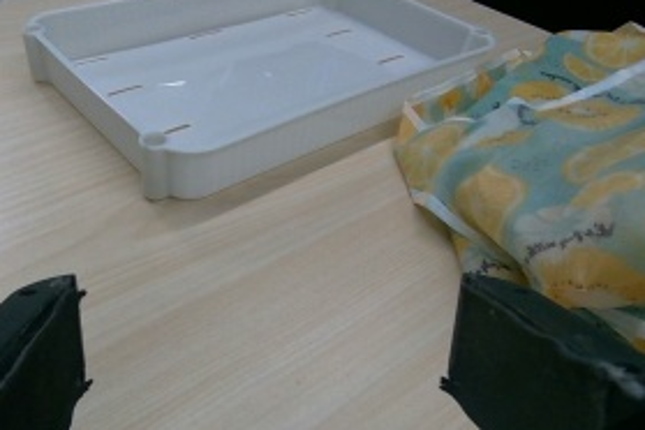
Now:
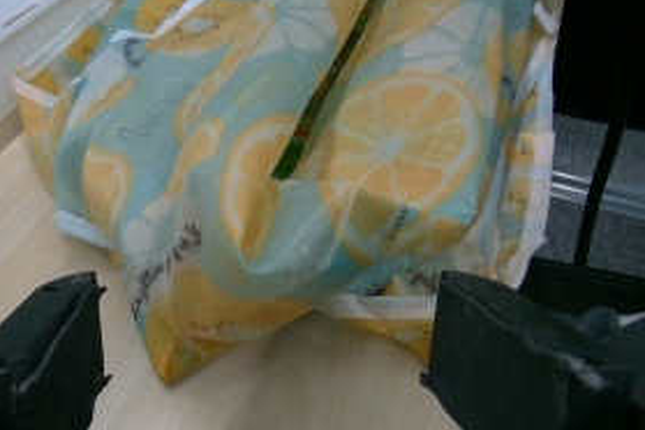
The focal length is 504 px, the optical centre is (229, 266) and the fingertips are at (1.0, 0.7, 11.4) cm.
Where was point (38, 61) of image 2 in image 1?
[420, 97]
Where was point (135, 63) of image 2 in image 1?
[528, 122]
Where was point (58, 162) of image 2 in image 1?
[446, 167]
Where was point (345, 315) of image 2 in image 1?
out of view
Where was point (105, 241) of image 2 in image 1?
[458, 226]
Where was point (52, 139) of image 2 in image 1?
[433, 151]
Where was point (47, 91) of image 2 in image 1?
[420, 118]
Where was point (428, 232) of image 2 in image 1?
out of view
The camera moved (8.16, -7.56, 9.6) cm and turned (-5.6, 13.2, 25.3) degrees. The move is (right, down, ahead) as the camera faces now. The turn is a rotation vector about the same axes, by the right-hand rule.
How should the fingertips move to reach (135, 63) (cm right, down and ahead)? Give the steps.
In image 1: (528, 122)
Lens distortion: small
Corrected for the turn = (528, 122) rotated by (5.6, -13.2, -25.3) degrees = (307, -3)
Disparity in x = 307 - 135 = 172 px
Pixels from centre = 307 - 229 = 78 px
Depth = (focal length * move right - pixels from centre * move ahead) / disparity = (504 * 8.16 - 78 * 9.6) / 172 = (4112.64 - 748.8) / 172 = 3363.84 / 172 = 19.6 cm
Right of the camera = (x - centre x) * depth / focal length = (135 - 229) * 19.6 / 504 = -3.7 cm
Down from the camera = (y - centre y) * depth / focal length = (63 - 266) * 19.6 / 504 = -7.9 cm
From the fingertips = (right, down, depth) - fingertips = (-3.7, -7.9, 19.6) - (1.0, 0.7, 11.4) = (-4.7, -8.6, 8.2) cm
Between the fingers? no
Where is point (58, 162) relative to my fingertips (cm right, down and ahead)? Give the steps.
In image 1: (446, 167)
Lens distortion: small
Corrected for the turn = (446, 167) rotated by (5.6, -13.2, -25.3) degrees = (256, 66)
Disparity in x = 256 - 58 = 198 px
Pixels from centre = 256 - 229 = 27 px
Depth = (focal length * move right - pixels from centre * move ahead) / disparity = (504 * 8.16 - 27 * 9.6) / 198 = (4112.64 - 259.2) / 198 = 3853.44 / 198 = 19.5 cm
Right of the camera = (x - centre x) * depth / focal length = (58 - 229) * 19.5 / 504 = -6.6 cm
Down from the camera = (y - centre y) * depth / focal length = (162 - 266) * 19.5 / 504 = -4.0 cm
From the fingertips = (right, down, depth) - fingertips = (-6.6, -4.0, 19.5) - (1.0, 0.7, 11.4) = (-7.6, -4.7, 8.1) cm
Between the fingers? no
